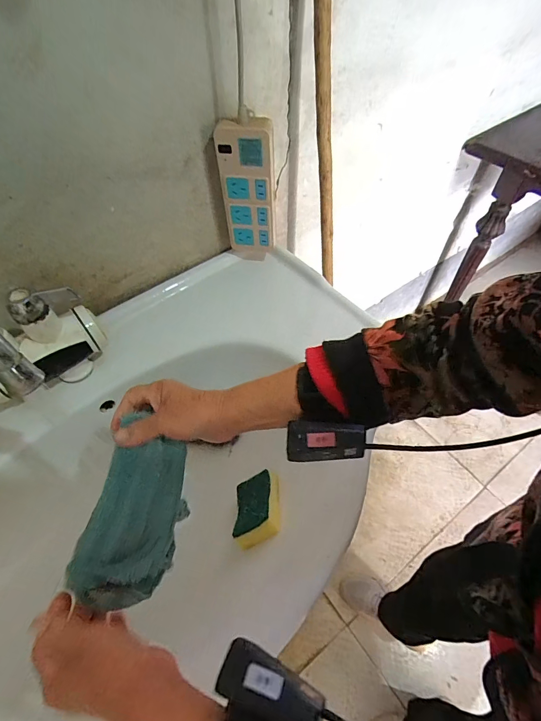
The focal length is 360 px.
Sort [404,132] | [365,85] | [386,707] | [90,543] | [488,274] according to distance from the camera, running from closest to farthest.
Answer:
[90,543] < [365,85] < [404,132] < [386,707] < [488,274]

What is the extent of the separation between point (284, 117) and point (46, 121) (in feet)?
1.079

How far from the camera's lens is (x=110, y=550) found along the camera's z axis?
0.342m

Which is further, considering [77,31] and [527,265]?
[527,265]

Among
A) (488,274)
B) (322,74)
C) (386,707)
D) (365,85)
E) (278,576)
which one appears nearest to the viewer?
(278,576)

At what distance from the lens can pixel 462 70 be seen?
0.770 m

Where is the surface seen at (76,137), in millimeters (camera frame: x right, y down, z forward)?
(-226, -259, 419)

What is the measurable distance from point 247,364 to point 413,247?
945 mm

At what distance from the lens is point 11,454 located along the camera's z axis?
47.8 centimetres

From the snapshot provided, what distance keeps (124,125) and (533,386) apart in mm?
509

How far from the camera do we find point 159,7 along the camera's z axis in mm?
389

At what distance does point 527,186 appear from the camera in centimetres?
103.4

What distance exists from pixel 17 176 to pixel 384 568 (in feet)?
3.986

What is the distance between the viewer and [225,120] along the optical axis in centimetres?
47.7

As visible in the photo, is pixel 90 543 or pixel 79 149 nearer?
pixel 90 543

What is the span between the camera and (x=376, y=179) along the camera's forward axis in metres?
0.849

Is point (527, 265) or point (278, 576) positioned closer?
point (278, 576)

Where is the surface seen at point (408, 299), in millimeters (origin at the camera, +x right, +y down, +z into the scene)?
(563, -250, 1469)

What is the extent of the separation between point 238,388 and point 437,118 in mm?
882

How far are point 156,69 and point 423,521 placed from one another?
1.254 metres

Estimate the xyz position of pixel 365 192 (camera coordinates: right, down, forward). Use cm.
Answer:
(23.5, -41.9, 89.6)

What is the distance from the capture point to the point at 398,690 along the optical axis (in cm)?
89.5

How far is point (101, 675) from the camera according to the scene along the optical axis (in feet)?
0.822
